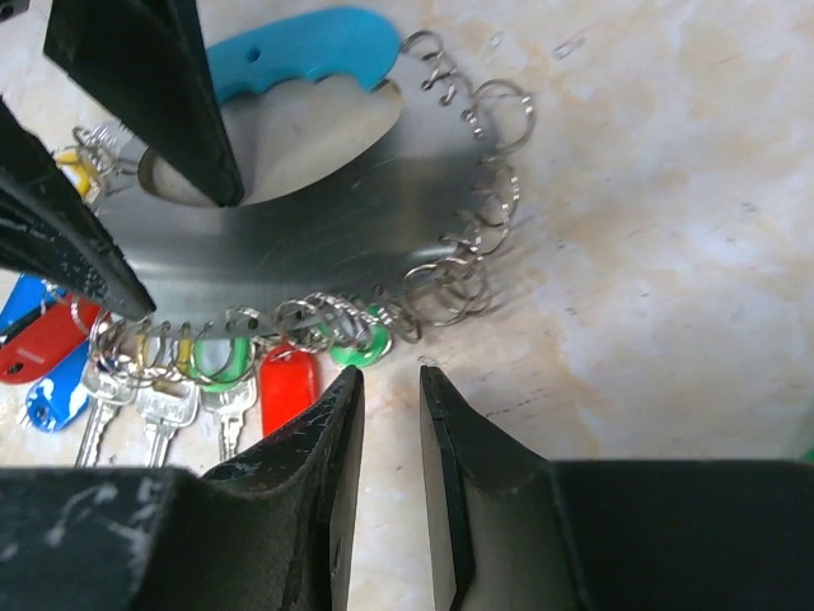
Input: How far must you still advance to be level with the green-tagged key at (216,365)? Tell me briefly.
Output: About 24 millimeters.
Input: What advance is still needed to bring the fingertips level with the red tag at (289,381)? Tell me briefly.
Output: About 15 millimeters along the axis.
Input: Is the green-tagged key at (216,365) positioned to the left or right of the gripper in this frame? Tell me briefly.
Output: Confirmed: left.
